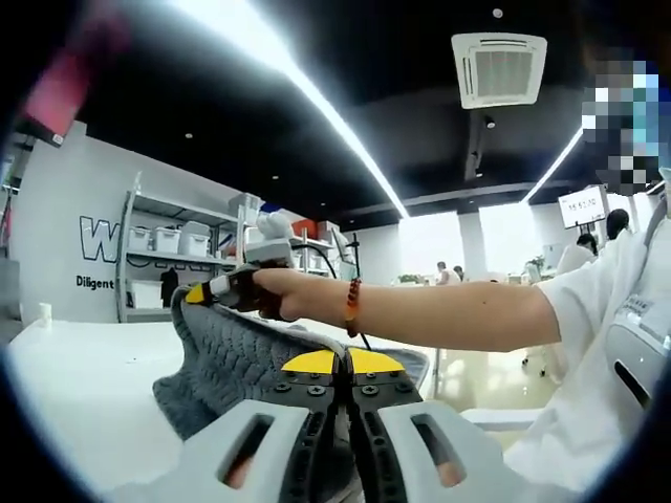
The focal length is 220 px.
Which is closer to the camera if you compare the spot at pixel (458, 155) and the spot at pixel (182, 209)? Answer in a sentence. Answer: It's the spot at pixel (182, 209).
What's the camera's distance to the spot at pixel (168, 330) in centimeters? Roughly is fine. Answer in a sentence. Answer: The camera is 68 cm from the spot at pixel (168, 330).
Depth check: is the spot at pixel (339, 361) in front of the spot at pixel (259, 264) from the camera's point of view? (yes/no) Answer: yes
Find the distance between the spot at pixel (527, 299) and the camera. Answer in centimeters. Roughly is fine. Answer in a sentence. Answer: It's about 18 cm away.
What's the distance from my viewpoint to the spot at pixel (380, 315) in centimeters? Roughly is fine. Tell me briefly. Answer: Approximately 24 cm.
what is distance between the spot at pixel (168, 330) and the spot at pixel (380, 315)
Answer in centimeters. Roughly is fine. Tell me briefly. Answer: Approximately 92 cm.
